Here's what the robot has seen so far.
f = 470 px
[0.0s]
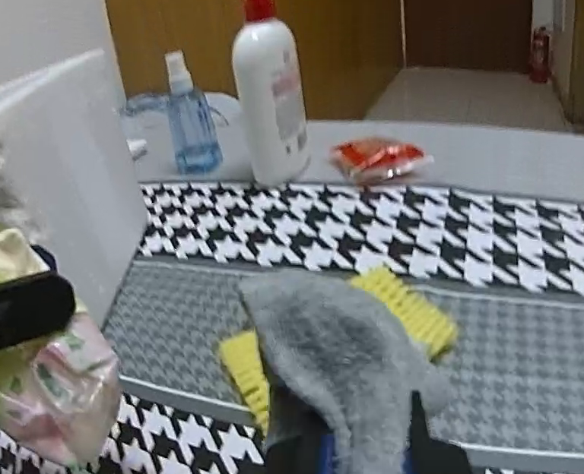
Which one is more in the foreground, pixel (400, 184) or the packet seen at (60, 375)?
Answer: packet seen at (60, 375)
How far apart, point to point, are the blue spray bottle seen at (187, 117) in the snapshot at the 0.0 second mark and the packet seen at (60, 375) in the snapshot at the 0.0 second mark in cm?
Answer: 37.2
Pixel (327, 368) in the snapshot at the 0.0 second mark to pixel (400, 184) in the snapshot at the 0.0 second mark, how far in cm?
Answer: 31.0
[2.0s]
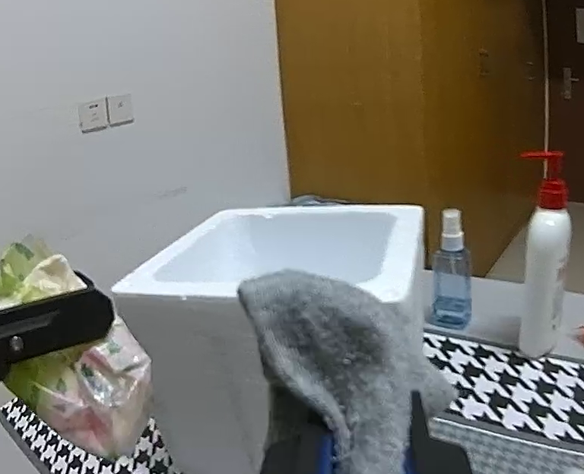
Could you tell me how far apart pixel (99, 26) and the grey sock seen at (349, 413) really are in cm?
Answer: 135.4
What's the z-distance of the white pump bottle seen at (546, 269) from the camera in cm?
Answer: 37.3
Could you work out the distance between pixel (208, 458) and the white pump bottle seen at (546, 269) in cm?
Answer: 32.6
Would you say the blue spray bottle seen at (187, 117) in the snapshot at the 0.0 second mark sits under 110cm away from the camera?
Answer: yes
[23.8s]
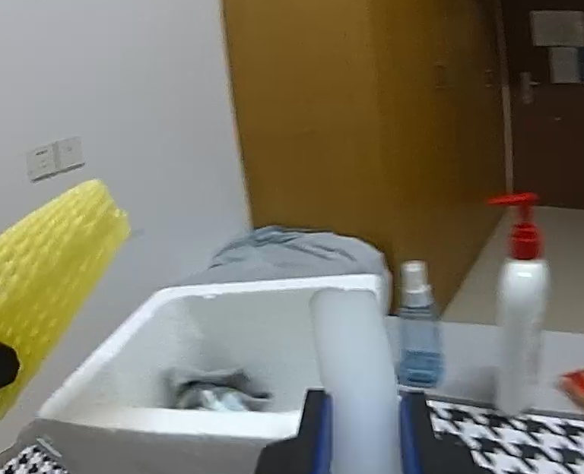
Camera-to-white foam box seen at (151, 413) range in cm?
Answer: 20.9
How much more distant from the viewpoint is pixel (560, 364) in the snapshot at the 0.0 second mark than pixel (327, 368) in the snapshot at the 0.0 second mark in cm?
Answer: 10.8
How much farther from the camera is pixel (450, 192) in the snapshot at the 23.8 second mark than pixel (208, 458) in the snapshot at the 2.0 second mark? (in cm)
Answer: 183.1
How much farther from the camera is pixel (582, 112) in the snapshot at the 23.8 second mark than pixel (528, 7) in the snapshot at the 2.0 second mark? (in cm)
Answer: 47.1
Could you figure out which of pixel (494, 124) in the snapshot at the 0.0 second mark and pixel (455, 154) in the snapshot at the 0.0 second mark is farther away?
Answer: pixel (494, 124) in the snapshot at the 0.0 second mark
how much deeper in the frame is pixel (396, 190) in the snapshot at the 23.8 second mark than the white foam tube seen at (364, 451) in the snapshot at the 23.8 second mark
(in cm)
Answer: 145.6
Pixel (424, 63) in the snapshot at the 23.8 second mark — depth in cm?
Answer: 174.8
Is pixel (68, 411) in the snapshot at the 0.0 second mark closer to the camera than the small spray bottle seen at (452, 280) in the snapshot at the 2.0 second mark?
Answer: yes
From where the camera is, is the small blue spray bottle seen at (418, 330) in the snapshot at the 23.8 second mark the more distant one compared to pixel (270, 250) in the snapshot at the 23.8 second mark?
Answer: no
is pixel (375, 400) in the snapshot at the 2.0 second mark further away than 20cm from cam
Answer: no
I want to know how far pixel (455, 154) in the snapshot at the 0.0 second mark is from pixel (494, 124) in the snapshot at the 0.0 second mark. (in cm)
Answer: 232.6
